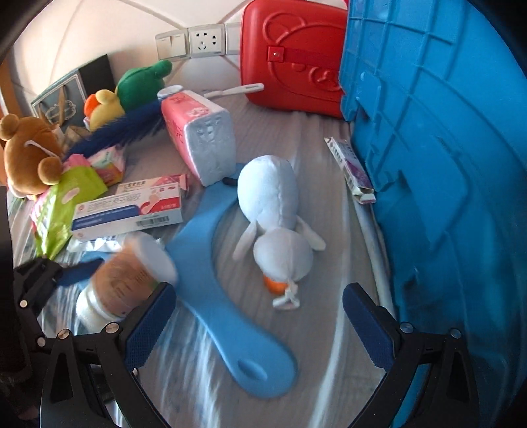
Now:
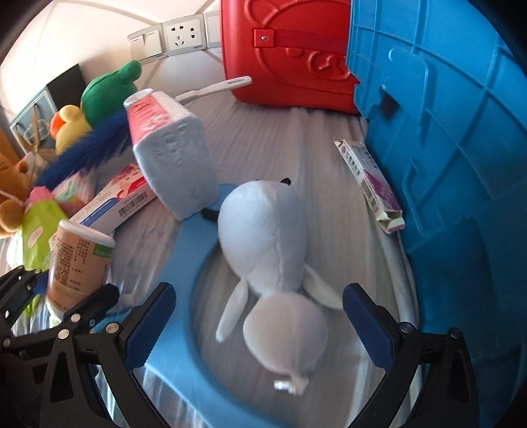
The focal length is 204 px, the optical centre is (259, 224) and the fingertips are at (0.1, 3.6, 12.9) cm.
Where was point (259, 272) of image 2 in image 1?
[265, 213]
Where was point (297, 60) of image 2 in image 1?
[300, 73]
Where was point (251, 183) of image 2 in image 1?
[263, 156]
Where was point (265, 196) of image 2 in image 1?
[273, 163]
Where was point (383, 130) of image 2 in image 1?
[362, 131]
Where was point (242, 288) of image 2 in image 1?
[252, 226]
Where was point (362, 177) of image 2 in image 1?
[343, 164]
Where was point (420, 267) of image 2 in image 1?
[388, 230]
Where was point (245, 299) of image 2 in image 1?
[254, 234]
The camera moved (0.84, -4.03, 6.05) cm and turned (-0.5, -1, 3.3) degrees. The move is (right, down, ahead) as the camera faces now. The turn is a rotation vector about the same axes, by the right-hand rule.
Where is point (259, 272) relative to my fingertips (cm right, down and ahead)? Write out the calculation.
Match in image 1: (265, 213)
Lens distortion: small
With the camera's turn undone = (265, 213) rotated by (0.5, 1, -3.3) degrees = (268, 211)
Parallax in y = 211 - 272 = -61 px
Pixels from centre = 211 - 224 = -13 px
Depth = (focal length * move down - pixels from centre * move ahead) / parallax = (204 * (-4.03) - (-13) * 6.05) / (-61) = (-822.12 - (-78.65)) / (-61) = -743.47 / (-61) = 12.2 cm
Right of the camera = (x - centre x) * depth / focal length = (259 - 259) * 12.2 / 204 = 0.0 cm
Down from the camera = (y - centre y) * depth / focal length = (272 - 224) * 12.2 / 204 = 2.9 cm
From the fingertips = (right, down, depth) - fingertips = (0.0, 2.9, 12.2) - (0.1, 3.6, 12.9) = (-0.1, -0.7, -0.7) cm
Between the fingers? yes
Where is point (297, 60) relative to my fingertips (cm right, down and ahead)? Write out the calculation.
Match in image 1: (300, 73)
Lens distortion: too large to triangulate
Estimated depth ~ 19.7 cm
Right of the camera ~ 5.0 cm
Down from the camera ~ -21.2 cm
From the fingertips = (right, down, depth) - fingertips = (5.0, -21.2, 19.7) - (0.1, 3.6, 12.9) = (4.9, -24.8, 6.8) cm
Between the fingers? no
